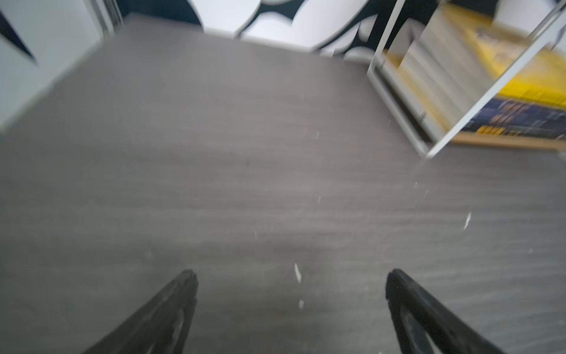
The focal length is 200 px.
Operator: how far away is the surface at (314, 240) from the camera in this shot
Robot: 16.1 cm
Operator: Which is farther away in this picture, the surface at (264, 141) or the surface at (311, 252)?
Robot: the surface at (264, 141)
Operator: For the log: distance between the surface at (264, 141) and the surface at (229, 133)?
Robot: 3.9 cm
